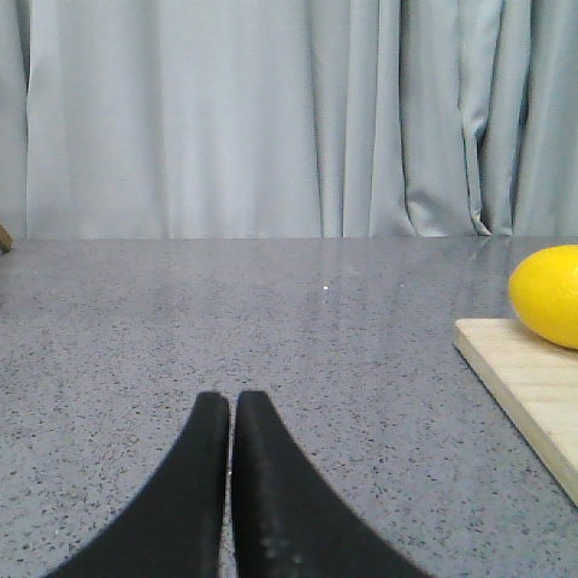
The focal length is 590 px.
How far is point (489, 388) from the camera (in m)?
0.357
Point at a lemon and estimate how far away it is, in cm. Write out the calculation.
Location: (562, 288)
Opposite edges: (562, 246), (562, 344)
Span in pixels = 344 - 246 = 98 px
Actual span: about 6.4 cm
Distance = focal length * actual span / span in pixels = 590 * 6.4 / 98 = 38.5 cm
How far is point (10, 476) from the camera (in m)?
0.292
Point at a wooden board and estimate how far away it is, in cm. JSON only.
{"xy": [558, 391], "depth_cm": 32.2}
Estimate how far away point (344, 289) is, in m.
0.560
